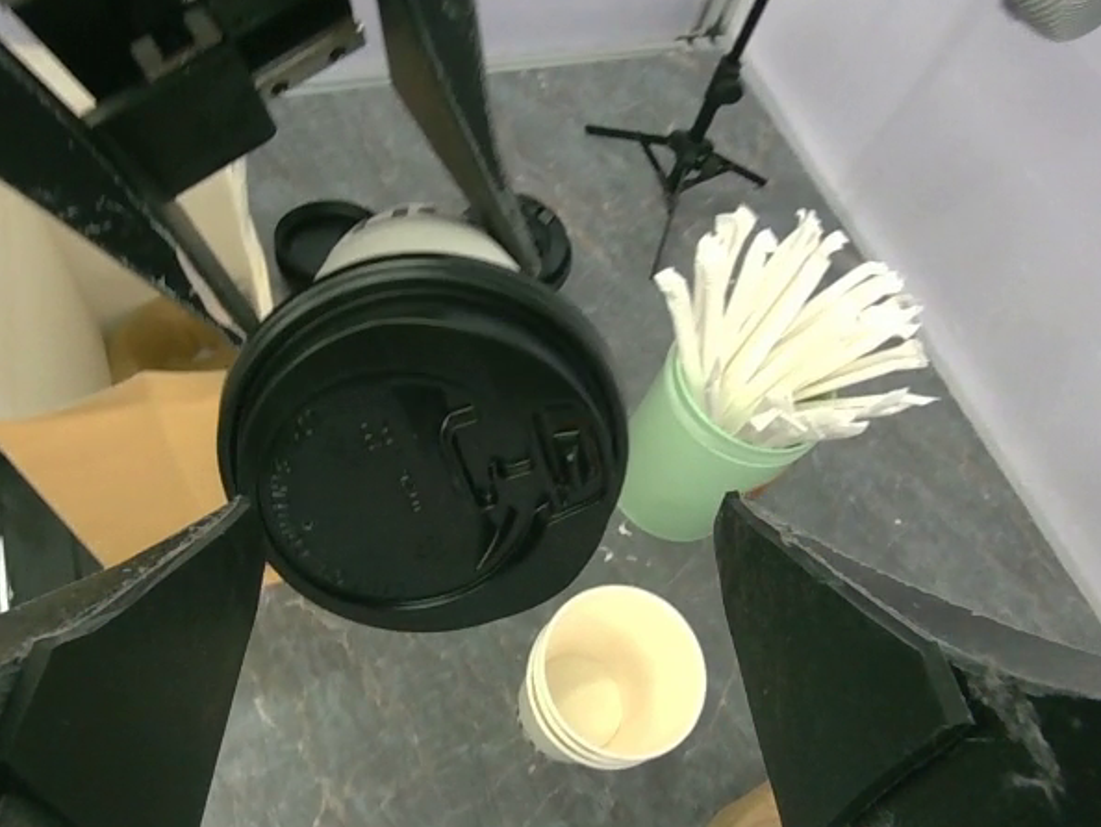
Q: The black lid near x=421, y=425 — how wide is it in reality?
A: about 8.4 cm
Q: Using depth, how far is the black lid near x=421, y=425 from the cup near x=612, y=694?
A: about 39.9 cm
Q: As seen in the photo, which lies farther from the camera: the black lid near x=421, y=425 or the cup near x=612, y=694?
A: the cup
